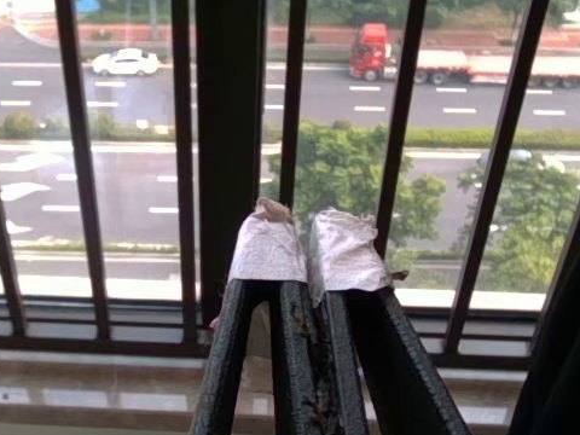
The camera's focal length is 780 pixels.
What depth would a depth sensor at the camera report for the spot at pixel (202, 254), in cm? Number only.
107.7

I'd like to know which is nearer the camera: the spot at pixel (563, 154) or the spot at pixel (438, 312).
spot at pixel (563, 154)

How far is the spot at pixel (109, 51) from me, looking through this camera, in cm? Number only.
91.2

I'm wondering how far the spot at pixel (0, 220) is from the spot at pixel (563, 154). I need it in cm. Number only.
72.3

